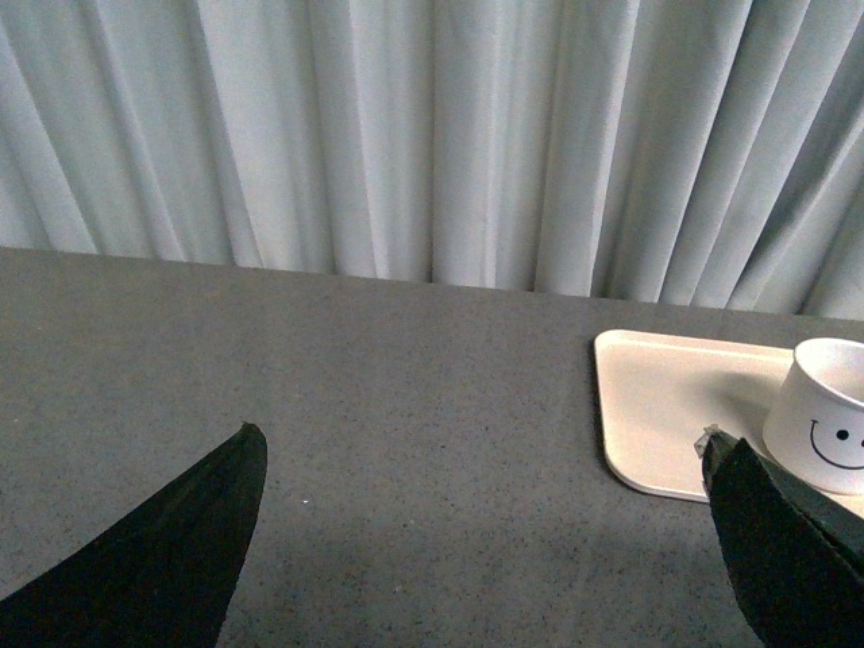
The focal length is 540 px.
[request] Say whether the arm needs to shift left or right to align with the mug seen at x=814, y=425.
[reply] right
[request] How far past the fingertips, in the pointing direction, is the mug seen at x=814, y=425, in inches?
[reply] approx. 8 inches
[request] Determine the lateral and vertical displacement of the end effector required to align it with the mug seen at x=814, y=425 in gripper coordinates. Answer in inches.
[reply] right: 10 inches, then down: 7 inches
